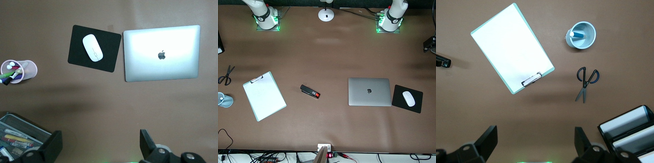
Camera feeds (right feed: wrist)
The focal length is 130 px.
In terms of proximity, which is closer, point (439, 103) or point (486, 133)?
point (486, 133)

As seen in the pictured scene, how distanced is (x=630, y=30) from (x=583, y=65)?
234 millimetres

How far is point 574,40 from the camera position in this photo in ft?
1.76

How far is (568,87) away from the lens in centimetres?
58.7

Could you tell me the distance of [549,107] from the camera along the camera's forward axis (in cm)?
60.7

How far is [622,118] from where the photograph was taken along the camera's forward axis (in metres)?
0.60

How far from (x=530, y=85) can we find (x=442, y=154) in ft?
1.60

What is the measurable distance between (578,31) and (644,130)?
0.46 metres

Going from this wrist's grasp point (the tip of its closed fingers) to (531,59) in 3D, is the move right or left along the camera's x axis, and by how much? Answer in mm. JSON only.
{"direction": "left", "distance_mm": 48}

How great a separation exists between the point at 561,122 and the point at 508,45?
1.374 ft

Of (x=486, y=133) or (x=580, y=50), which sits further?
(x=580, y=50)

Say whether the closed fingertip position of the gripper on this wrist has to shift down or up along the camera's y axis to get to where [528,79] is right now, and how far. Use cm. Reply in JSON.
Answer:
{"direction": "up", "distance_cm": 7.0}

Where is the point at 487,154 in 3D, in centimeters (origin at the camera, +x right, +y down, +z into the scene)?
(-5.6, 7.0, 12.6)

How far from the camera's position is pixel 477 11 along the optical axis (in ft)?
1.70

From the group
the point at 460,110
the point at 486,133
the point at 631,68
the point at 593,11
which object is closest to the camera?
the point at 486,133

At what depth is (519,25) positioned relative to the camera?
528 millimetres

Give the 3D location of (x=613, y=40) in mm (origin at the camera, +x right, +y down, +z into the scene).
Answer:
(280, -174, 543)

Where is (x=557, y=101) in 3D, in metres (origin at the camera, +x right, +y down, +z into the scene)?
(0.053, 0.088, 0.601)

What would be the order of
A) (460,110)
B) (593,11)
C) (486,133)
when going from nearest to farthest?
(486,133) < (593,11) < (460,110)

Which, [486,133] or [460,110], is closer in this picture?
[486,133]

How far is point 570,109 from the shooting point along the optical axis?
1.999ft

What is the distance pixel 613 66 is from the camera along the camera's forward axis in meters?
0.57

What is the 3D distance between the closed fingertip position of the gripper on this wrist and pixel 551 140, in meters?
0.53

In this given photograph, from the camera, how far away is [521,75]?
571 millimetres

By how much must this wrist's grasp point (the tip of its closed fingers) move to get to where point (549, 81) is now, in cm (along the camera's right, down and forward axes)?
(2.6, -6.3, 41.6)

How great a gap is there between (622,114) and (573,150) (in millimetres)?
295

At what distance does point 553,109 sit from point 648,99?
442 mm
